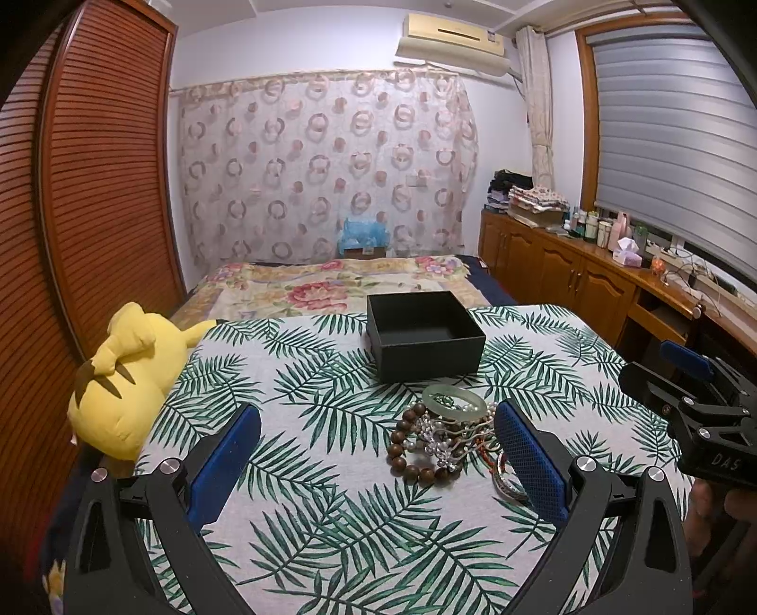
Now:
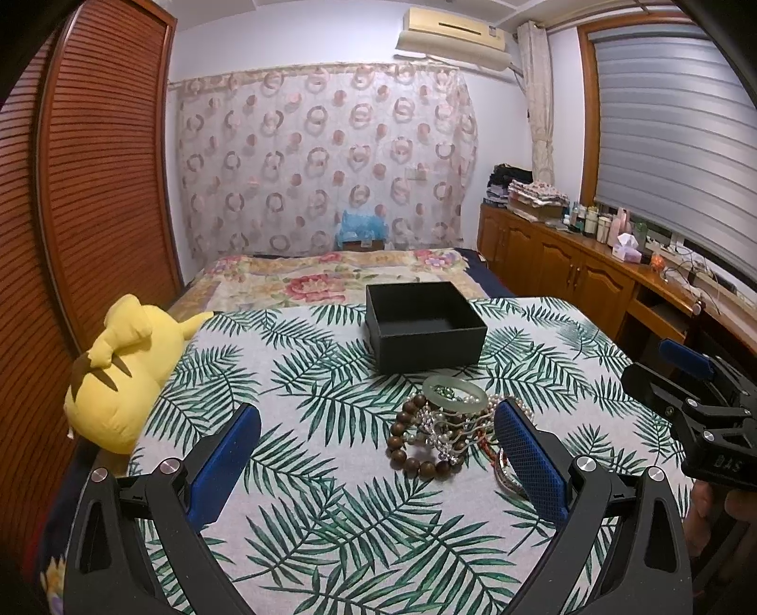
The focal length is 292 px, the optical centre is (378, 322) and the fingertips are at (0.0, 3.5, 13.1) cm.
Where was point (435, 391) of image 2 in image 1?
[435, 400]
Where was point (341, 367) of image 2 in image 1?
[342, 376]
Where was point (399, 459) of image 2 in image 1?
[399, 466]
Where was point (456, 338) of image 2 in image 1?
[455, 347]
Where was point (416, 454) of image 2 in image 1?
[415, 462]
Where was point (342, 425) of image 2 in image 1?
[343, 433]
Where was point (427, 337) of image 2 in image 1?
[427, 346]
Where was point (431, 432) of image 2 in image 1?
[431, 440]
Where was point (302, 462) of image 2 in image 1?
[305, 469]
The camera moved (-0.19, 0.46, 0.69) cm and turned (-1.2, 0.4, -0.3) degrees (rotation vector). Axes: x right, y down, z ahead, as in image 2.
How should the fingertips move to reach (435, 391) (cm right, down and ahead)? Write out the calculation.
Match in image 1: (435, 400)
Lens distortion: small
Corrected for the turn = (435, 400) rotated by (1.2, -0.4, 0.3) degrees = (432, 394)
Parallax in x = 432 − 435 = -3 px, too small to triangulate
Depth ≈ 27.2 cm
Right of the camera ≈ 5.5 cm
Down from the camera ≈ 6.7 cm
Offset = (right, down, depth) − fingertips = (5.5, 6.7, 27.2) − (0.0, 3.5, 13.1) = (5.5, 3.2, 14.1) cm
Between the fingers? no
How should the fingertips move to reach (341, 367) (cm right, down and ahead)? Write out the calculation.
Match in image 1: (342, 376)
Lens distortion: small
Corrected for the turn = (342, 376) rotated by (1.2, -0.4, 0.3) degrees = (340, 370)
Parallax in y = 370 − 367 = 3 px, too small to triangulate
Depth ≈ 34.7 cm
Right of the camera = (x − centre x) × depth / focal length = (341 − 378) × 34.7 / 292 = -4.4 cm
Down from the camera = (y − centre y) × depth / focal length = (367 − 322) × 34.7 / 292 = 5.3 cm
Offset = (right, down, depth) − fingertips = (-4.4, 5.3, 34.7) − (0.0, 3.5, 13.1) = (-4.4, 1.8, 21.6) cm
Between the fingers? no
